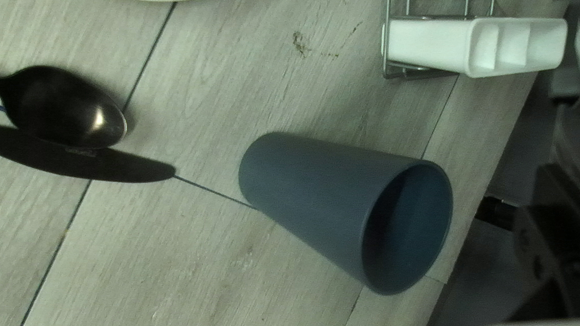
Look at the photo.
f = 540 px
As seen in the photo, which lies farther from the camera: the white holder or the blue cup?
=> The white holder.
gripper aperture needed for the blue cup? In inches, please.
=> 2.9 inches.
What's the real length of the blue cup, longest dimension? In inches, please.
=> 6.1 inches.
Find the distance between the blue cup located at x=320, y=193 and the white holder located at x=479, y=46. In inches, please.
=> 7.3 inches.
